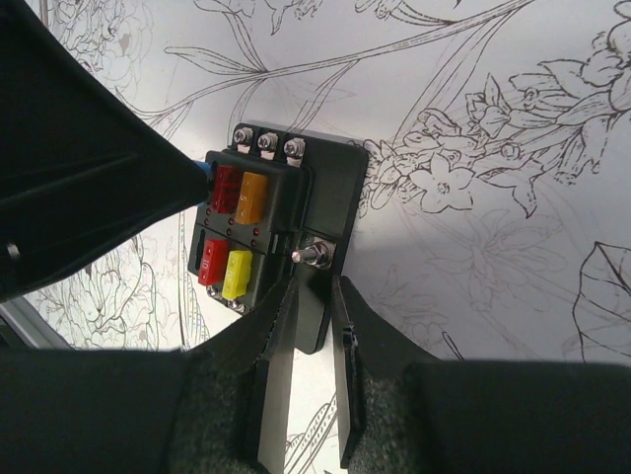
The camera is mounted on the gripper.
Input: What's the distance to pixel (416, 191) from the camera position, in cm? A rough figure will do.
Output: Maybe 13 cm.
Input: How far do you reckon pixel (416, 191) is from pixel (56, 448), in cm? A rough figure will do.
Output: Best guess: 12 cm.
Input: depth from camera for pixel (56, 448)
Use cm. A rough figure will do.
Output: 3 cm from the camera.
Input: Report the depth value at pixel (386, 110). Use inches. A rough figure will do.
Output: 6 in, roughly.
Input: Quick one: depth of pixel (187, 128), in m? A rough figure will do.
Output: I'd say 0.21 m.
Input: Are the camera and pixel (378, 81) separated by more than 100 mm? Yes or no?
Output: Yes.
